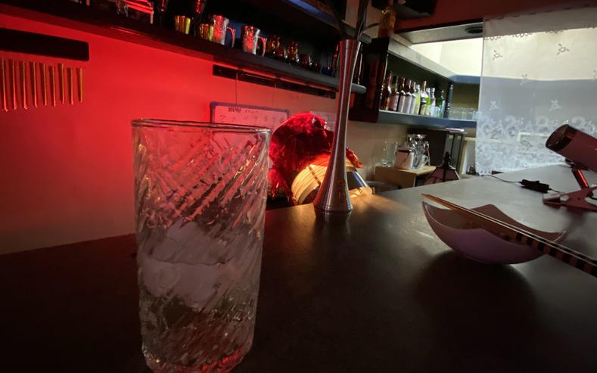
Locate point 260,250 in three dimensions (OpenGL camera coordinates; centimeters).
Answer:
(-3, -5, -25)

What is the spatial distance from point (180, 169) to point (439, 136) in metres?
3.51

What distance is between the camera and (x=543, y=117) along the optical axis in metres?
2.24

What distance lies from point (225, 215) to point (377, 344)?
164mm

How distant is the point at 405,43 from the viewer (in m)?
2.76

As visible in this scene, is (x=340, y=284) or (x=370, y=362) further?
(x=340, y=284)

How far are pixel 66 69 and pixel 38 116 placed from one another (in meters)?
0.19

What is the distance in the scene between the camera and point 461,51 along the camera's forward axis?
11.8 ft

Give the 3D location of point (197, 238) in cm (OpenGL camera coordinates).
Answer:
(-7, -4, -22)

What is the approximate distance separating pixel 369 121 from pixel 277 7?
111cm

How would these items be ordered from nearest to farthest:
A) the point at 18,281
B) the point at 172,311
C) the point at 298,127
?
the point at 172,311 < the point at 18,281 < the point at 298,127

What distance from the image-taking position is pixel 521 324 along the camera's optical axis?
0.30 metres

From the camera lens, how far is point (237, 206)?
23 cm

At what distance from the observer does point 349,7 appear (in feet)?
7.26

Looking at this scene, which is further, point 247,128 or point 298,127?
point 298,127

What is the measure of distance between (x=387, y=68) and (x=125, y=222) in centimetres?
219

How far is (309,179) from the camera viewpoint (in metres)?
0.96

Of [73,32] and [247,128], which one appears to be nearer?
[247,128]

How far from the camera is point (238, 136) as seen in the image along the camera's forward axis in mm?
216

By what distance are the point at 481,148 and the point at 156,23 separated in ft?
8.07

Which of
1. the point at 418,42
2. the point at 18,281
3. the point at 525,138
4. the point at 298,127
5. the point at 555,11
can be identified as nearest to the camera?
the point at 18,281

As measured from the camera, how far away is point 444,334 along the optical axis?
275 mm

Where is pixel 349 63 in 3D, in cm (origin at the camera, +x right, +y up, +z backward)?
(11, 26, -63)
